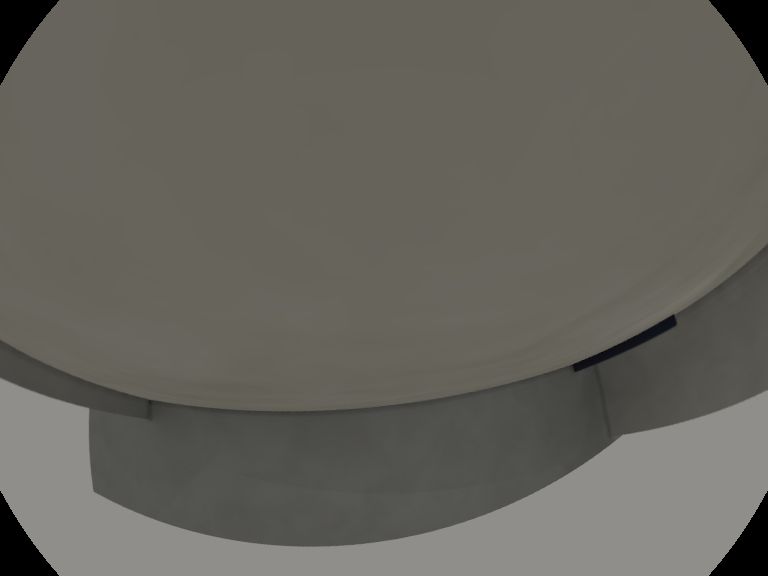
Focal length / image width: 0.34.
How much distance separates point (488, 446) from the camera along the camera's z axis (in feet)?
5.527

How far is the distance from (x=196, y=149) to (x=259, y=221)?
40 mm

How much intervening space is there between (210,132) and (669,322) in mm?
2421

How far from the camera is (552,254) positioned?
14.6cm

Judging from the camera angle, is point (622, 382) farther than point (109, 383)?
Yes

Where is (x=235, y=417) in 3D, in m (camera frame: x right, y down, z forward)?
(-1.074, 0.937, 1.521)

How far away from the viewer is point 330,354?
0.285 metres

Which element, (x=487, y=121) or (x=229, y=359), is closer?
(x=487, y=121)

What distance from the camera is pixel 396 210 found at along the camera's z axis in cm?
10.2

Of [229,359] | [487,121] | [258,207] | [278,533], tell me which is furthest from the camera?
[278,533]

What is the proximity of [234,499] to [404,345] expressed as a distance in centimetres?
202.5

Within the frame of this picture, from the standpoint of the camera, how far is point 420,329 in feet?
0.790

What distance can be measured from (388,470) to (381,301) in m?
1.855

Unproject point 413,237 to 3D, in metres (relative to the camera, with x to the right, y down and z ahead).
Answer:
(0.014, -0.023, 0.119)

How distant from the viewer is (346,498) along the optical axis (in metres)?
1.381

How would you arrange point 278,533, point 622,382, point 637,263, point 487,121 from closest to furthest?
point 487,121, point 637,263, point 278,533, point 622,382

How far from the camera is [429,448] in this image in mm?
1641

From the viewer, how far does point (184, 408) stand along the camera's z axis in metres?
1.446

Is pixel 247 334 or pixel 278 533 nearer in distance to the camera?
pixel 247 334

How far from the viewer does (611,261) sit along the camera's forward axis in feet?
0.546

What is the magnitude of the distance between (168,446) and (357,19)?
7.953ft

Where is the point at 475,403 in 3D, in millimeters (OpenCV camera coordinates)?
(726, 917, 1852)

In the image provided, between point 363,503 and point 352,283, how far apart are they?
193.8 centimetres
